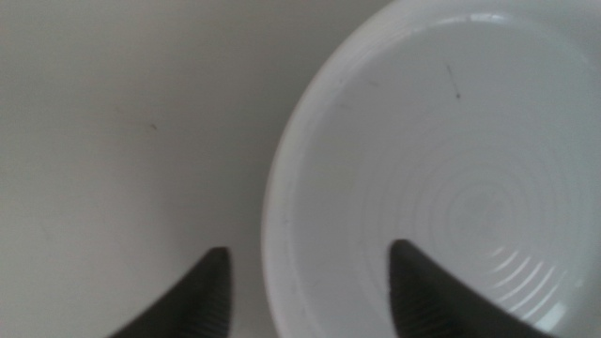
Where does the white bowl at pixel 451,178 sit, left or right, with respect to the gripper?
Right.
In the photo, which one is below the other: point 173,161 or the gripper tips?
The gripper tips.
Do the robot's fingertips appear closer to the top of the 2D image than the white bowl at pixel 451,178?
No.
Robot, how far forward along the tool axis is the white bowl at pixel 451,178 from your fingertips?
2.3 inches.
